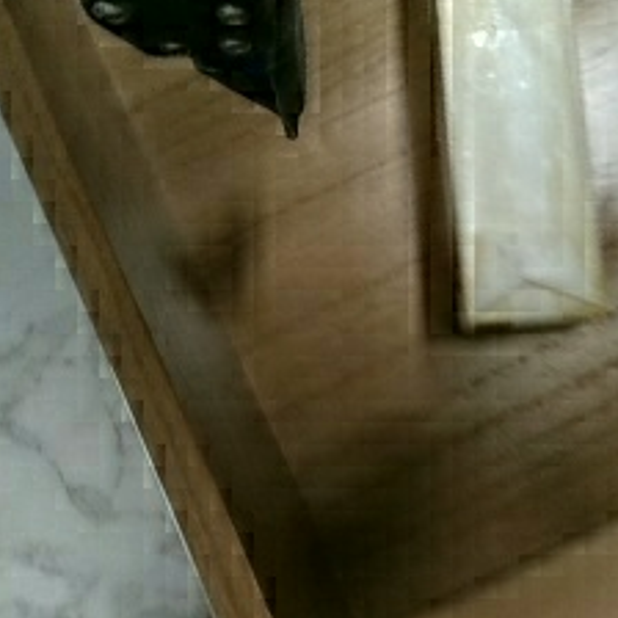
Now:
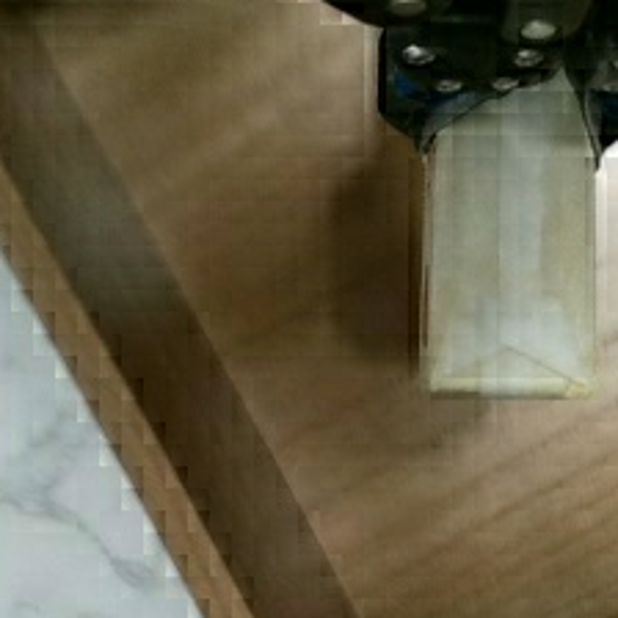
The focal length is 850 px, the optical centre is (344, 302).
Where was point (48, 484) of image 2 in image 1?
[8, 401]
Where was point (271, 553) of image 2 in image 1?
[220, 398]
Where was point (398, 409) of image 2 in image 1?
[372, 314]
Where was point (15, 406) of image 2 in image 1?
out of view
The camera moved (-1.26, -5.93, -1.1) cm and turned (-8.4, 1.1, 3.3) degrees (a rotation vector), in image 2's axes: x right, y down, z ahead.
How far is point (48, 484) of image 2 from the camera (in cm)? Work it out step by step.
Match in image 1: (8, 401)
Lens distortion: small
Without the rotation = (8, 401) rotated by (8.4, -1.1, -3.3) degrees = (-6, 296)
Disparity in y = 296 - 484 = -188 px
Pixels from centre = 296 - 302 = -6 px
Depth = (focal length * move down - pixels from centre * move ahead) / disparity = (850 * (-5.93) - (-6) * (-1.1)) / (-188) = (-5040.5 - 6.6) / (-188) = -5047.1 / (-188) = 26.8 cm
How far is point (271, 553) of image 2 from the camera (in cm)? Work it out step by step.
Match in image 1: (220, 398)
Lens distortion: small
Without the rotation = (220, 398) rotated by (8.4, -1.1, -3.3) degrees = (206, 281)
Disparity in y = 281 - 553 = -272 px
Pixels from centre = 281 - 302 = -21 px
Depth = (focal length * move down - pixels from centre * move ahead) / disparity = (850 * (-5.93) - (-21) * (-1.1)) / (-272) = (-5040.5 - 23.1) / (-272) = -5063.6 / (-272) = 18.6 cm
